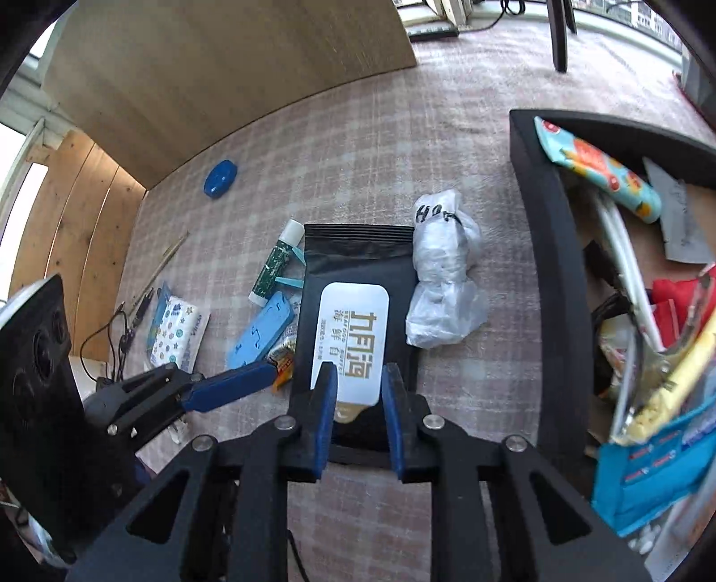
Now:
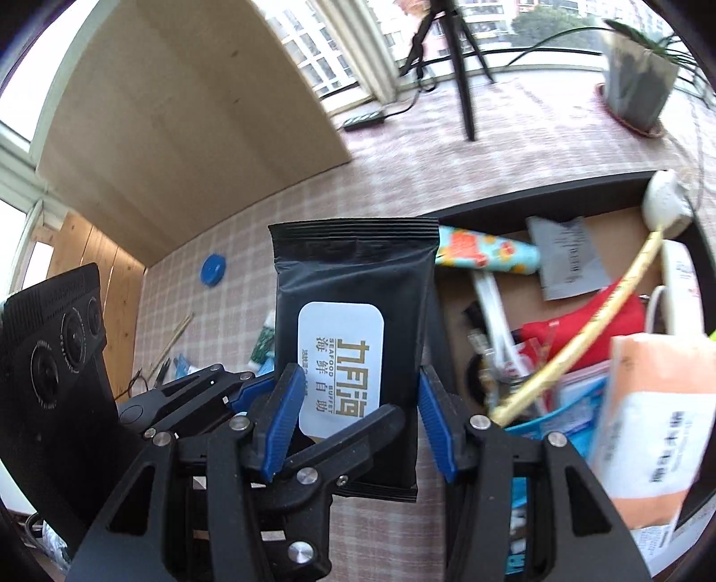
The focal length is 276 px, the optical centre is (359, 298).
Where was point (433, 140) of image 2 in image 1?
[517, 62]
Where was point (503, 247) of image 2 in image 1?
[629, 176]
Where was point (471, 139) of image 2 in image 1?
[561, 70]
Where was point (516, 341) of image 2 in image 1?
[650, 300]
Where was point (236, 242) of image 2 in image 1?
[253, 147]
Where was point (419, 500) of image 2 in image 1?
hidden
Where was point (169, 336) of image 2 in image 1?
[158, 262]
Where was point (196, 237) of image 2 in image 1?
[207, 149]
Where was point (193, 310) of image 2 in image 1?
[188, 228]
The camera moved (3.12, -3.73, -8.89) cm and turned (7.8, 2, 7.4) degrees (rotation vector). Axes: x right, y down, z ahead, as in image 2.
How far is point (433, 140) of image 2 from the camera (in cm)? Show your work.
In image 1: (517, 62)
Lens distortion: too large to triangulate
Estimated depth ≈ 28.5 cm
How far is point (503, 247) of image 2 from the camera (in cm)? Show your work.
In image 1: (629, 176)
Lens distortion: too large to triangulate
Estimated depth ≈ 19.1 cm
